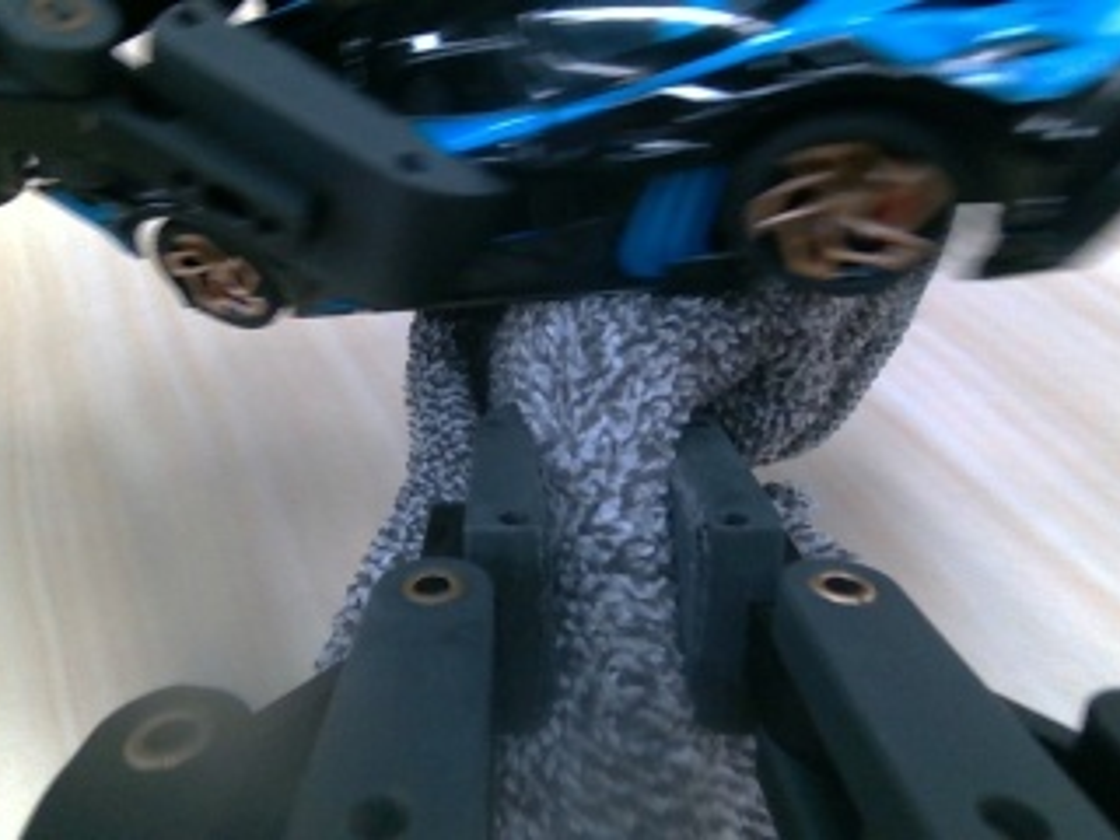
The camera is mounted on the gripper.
**Suppose you trimmed away the left half of the picture. Would most of the bronze-spoked wheel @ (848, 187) remain?**
Yes.

**If one sentence says the bronze-spoked wheel is not left of centre and another says the bronze-spoked wheel is not right of centre, which sentence is correct, the first or the second?**
The first.

**Turned upside down by a half turn, would the image show the grey knitted cloth @ (768, 358) in its right half?**
No.

